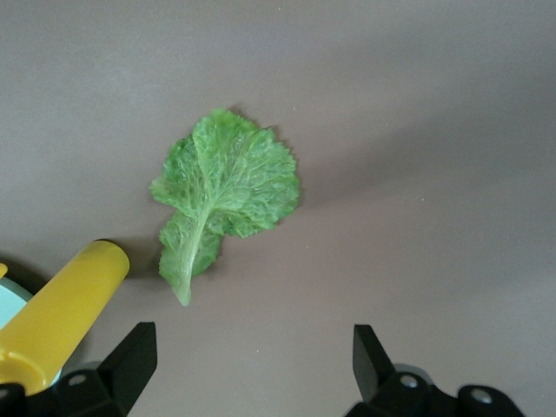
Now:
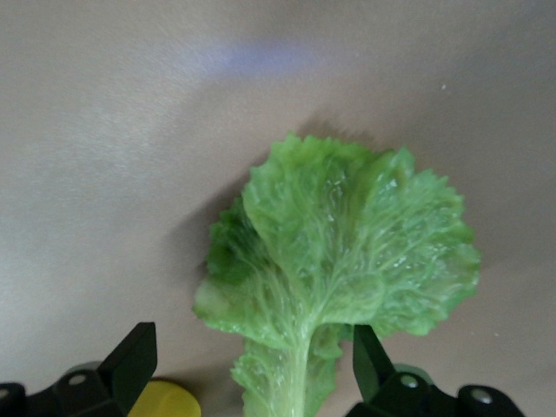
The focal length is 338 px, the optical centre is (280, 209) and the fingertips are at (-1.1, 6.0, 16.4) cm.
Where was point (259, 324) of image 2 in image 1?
[183, 202]
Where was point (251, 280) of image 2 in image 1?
[184, 180]
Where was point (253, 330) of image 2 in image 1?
[179, 204]
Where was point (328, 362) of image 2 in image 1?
[216, 240]
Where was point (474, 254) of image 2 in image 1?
[297, 193]
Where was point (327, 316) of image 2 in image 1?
[218, 204]
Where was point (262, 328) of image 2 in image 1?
[185, 204]
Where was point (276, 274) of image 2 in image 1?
[198, 179]
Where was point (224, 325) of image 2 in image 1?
[164, 199]
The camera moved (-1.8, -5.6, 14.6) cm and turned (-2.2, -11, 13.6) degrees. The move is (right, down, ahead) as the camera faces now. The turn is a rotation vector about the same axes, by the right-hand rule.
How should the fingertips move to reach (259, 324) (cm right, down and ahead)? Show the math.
Same point in image 1: (183, 202)
Lens distortion: small
With the camera's turn undone = (183, 202) rotated by (2.2, 11, -13.6) degrees = (249, 204)
Shift in y = 204 − 324 = -120 px
Pixels from centre = 204 − 209 = -5 px
Depth = (focal length × move down − pixels from centre × move ahead) ÷ shift = (338 × (-5.6) − (-5) × 14.6) ÷ (-120) = (-1892.8 − (-73)) ÷ (-120) = -1819.8 ÷ (-120) = 15.2 cm
Right of the camera = (x − centre x) × depth ÷ focal length = (259 − 280) × 15.2 ÷ 338 = -0.9 cm
Down from the camera = (y − centre y) × depth ÷ focal length = (324 − 209) × 15.2 ÷ 338 = 5.2 cm
From the fingertips = (right, down, depth) − fingertips = (-0.9, 5.2, 15.2) − (-1.1, 6.0, 16.4) = (0.2, -0.8, -1.2) cm
Between the fingers? yes
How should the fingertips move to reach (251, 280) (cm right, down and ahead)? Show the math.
Same point in image 1: (184, 180)
Lens distortion: small
With the camera's turn undone = (184, 180) rotated by (2.2, 11, -13.6) degrees = (245, 183)
Shift in y = 183 − 280 = -97 px
Pixels from centre = 183 − 209 = -26 px
Depth = (focal length × move down − pixels from centre × move ahead) ÷ shift = (338 × (-5.6) − (-26) × 14.6) ÷ (-97) = (-1892.8 − (-379.6)) ÷ (-97) = -1513.2 ÷ (-97) = 15.6 cm
Right of the camera = (x − centre x) × depth ÷ focal length = (251 − 280) × 15.6 ÷ 338 = -1.3 cm
Down from the camera = (y − centre y) × depth ÷ focal length = (280 − 209) × 15.6 ÷ 338 = 3.3 cm
From the fingertips = (right, down, depth) − fingertips = (-1.3, 3.3, 15.6) − (-1.1, 6.0, 16.4) = (-0.2, -2.7, -0.8) cm
Between the fingers? no
